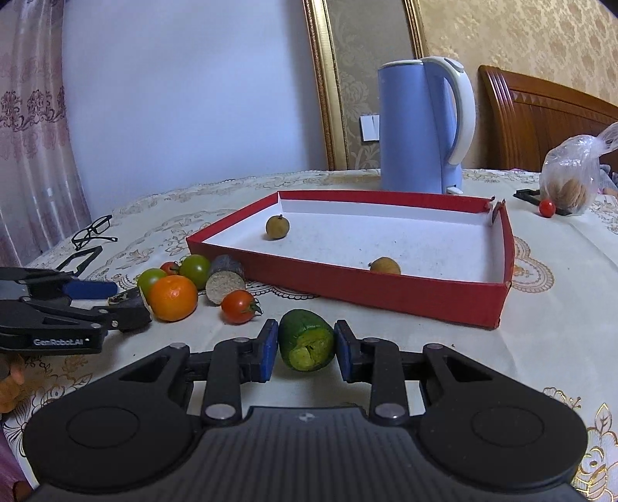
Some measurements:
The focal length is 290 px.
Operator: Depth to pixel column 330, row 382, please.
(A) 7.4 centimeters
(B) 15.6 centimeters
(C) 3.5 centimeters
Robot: (B)
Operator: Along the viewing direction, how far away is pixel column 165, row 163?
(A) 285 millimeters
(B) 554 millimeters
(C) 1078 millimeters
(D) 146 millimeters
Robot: (C)
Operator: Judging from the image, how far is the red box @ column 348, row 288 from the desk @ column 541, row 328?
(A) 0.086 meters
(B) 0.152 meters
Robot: (B)
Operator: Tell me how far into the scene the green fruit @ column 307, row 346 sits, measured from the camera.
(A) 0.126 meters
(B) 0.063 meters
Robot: (A)
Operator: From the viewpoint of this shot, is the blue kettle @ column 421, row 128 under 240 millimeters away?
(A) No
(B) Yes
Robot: (A)
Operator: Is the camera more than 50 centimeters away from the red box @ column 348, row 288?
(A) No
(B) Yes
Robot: (A)
